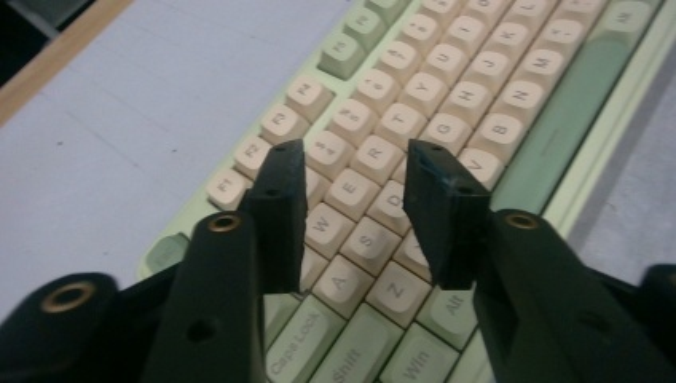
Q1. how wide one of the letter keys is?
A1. about 1.7 centimetres

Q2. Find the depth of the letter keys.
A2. about 14.6 centimetres

